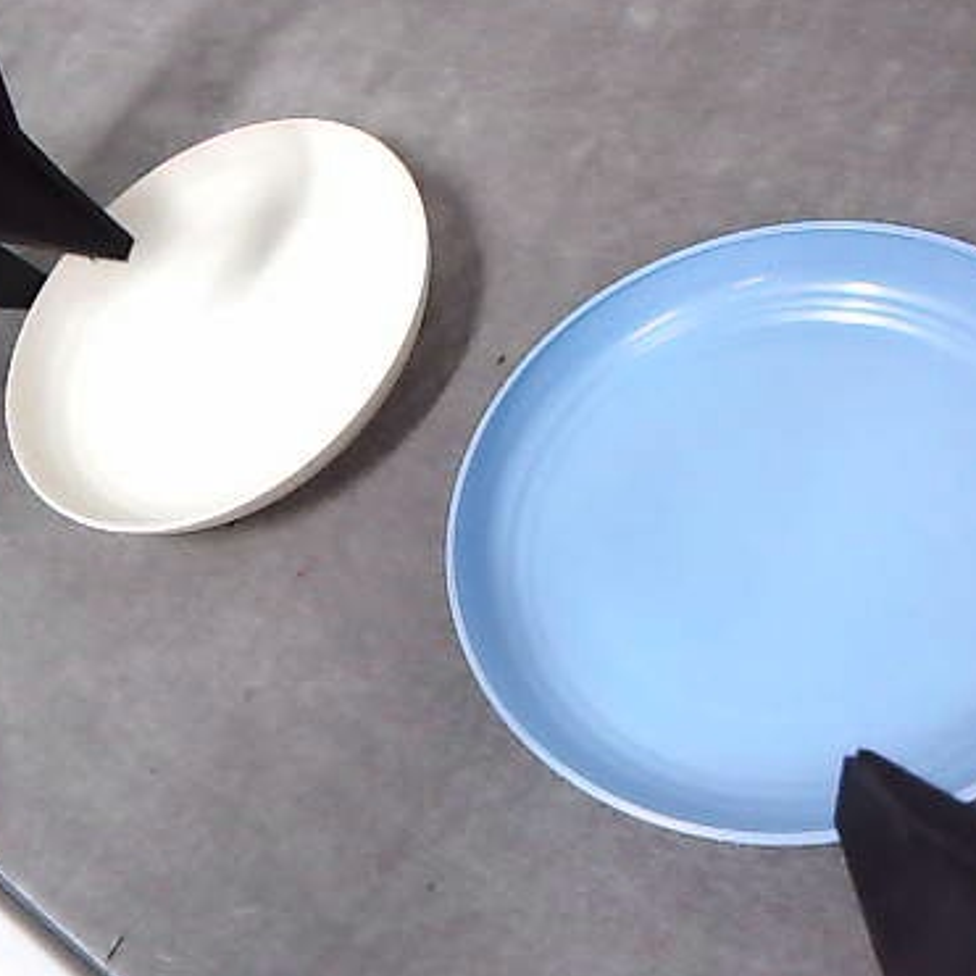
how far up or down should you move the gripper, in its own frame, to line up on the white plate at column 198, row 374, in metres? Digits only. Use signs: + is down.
0.056

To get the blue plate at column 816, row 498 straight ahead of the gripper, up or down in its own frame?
down

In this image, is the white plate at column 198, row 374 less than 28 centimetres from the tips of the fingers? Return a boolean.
false

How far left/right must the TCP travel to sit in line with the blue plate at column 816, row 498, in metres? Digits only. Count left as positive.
-0.125

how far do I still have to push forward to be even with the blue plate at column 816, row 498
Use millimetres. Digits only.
233

